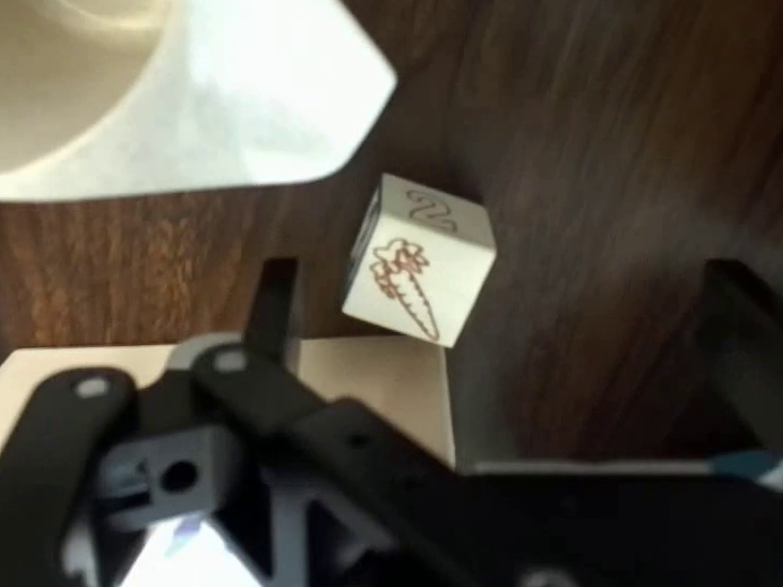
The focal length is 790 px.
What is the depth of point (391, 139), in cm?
21.0
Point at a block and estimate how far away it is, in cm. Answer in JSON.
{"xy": [420, 261], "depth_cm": 18.5}
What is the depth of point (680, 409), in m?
0.239
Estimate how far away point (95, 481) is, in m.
0.093
